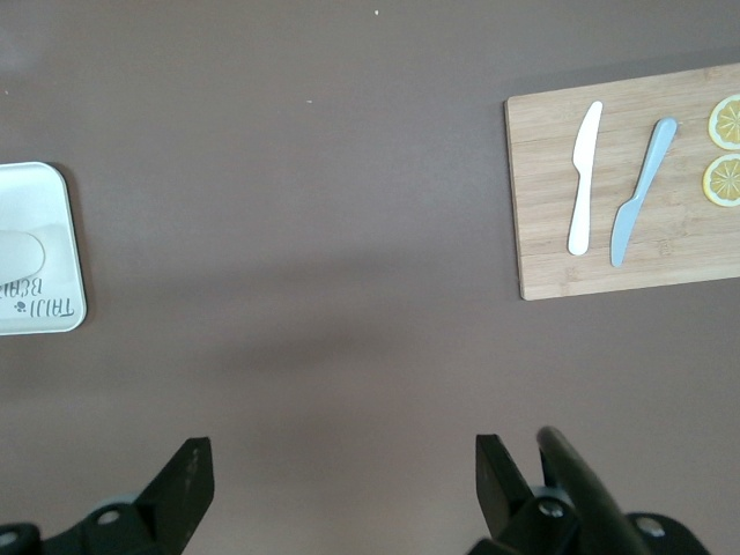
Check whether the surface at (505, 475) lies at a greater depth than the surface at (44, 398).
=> Nope
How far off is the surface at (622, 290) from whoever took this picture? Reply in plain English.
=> In camera coordinates, the surface at (622, 290) has a depth of 54.4 cm.
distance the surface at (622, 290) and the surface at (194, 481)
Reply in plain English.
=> The straight-line distance between the surface at (622, 290) and the surface at (194, 481) is 54.7 cm.
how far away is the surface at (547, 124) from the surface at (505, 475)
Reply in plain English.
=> The surface at (505, 475) and the surface at (547, 124) are 48.0 cm apart.
